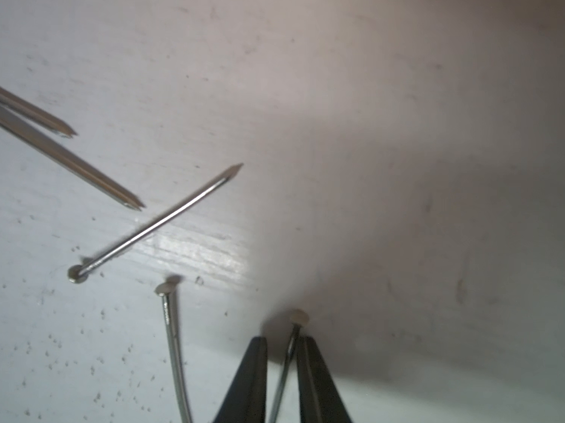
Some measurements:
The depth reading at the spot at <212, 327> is 96 mm.
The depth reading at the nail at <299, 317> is 90 mm.
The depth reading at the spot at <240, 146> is 77 mm.
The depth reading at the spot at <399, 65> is 67 mm.
